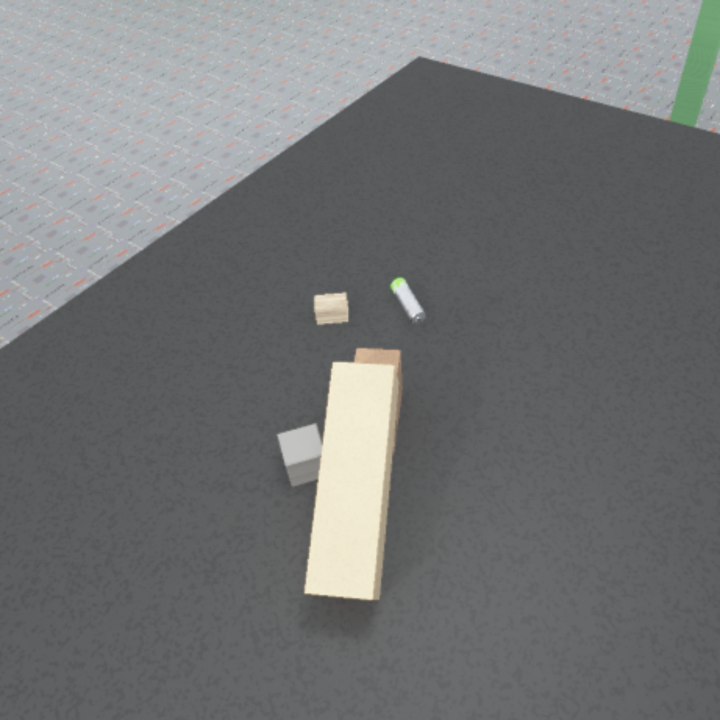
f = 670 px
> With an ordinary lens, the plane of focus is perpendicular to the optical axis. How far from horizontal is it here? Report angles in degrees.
around 43°
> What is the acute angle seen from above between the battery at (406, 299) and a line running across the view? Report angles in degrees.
around 71°
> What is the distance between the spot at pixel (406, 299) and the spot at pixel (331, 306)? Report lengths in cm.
around 8.7 centimeters
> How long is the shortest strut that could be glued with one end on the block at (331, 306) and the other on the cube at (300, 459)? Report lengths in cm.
around 17.3 centimeters
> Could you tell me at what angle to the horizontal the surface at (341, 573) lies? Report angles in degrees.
around 22°
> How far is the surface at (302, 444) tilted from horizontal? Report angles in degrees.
around 0°
